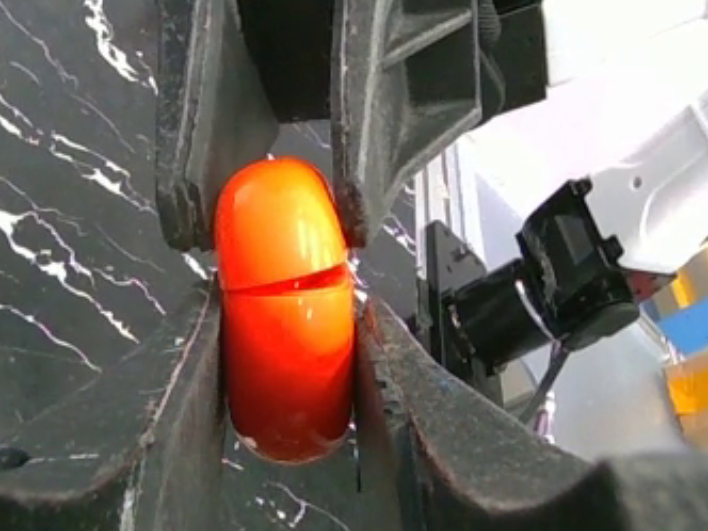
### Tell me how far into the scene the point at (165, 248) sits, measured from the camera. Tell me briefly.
The camera is 402 mm from the point at (165, 248).

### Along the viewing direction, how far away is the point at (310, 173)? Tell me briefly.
136 mm.

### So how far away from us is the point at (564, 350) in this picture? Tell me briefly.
I'd say 569 mm.

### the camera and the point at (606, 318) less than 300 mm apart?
No.

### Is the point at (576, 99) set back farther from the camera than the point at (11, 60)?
Yes.

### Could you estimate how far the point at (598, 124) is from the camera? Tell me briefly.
Estimated at 825 mm.

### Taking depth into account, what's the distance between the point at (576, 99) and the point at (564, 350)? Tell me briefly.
It comes to 332 mm.

